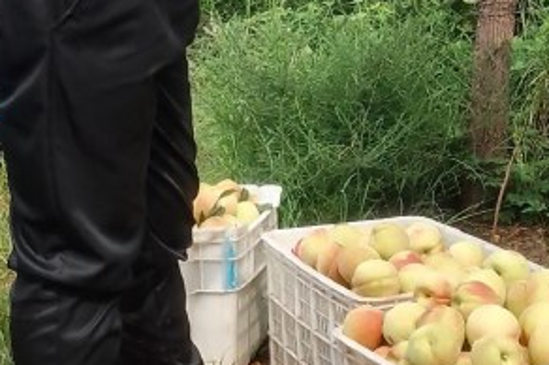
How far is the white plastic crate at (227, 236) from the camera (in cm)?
385.4
